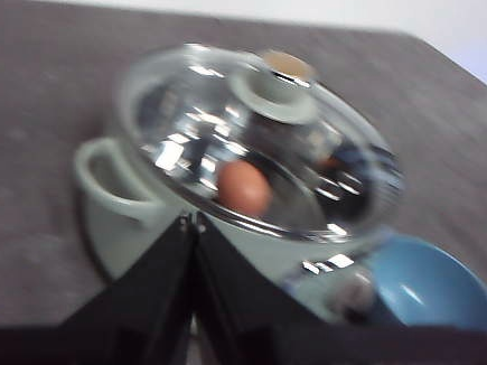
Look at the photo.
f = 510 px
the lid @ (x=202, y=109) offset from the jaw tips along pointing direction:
35.0 cm
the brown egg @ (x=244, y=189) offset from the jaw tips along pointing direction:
27.8 cm
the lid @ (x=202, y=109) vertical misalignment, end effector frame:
down by 8.5 cm
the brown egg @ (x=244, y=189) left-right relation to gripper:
right
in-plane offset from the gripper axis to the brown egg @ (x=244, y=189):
right by 4.6 cm and down by 13.4 cm
